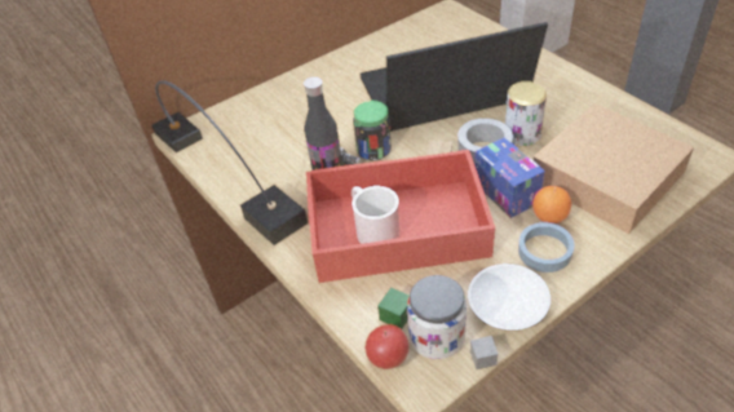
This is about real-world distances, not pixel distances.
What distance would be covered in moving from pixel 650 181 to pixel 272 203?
0.67m

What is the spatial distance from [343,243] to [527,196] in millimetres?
340

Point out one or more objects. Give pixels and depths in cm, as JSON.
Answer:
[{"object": "box", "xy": [508, 176], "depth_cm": 113.2}, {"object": "mug", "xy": [375, 207], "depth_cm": 117.4}, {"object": "block", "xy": [393, 308], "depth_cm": 100.5}]

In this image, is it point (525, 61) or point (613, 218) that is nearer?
point (613, 218)

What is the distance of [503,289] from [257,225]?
1.461 ft

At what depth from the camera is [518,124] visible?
1270mm

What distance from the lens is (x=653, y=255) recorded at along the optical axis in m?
1.90

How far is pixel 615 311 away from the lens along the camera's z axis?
69.51 inches

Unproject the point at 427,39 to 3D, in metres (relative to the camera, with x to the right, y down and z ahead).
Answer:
(0.148, -0.409, 1.618)

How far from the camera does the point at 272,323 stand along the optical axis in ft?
6.04

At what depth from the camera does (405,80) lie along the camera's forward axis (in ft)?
4.13

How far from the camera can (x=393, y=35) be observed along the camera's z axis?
1.64 m

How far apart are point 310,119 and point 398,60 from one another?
0.20 m

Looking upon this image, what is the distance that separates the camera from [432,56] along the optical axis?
48.32 inches

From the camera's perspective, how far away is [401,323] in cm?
101.1

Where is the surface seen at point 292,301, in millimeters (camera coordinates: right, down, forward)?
(-211, 274, 1890)
